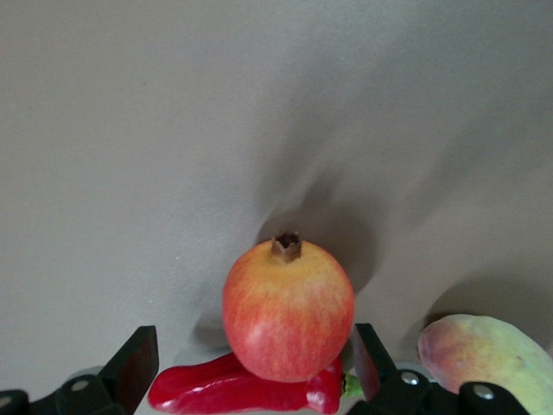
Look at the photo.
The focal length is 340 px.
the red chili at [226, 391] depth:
0.209 meters
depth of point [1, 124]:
0.228 meters
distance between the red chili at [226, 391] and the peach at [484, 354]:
0.152 meters
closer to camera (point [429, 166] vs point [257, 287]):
Point [257, 287]
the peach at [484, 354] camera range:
0.182 meters
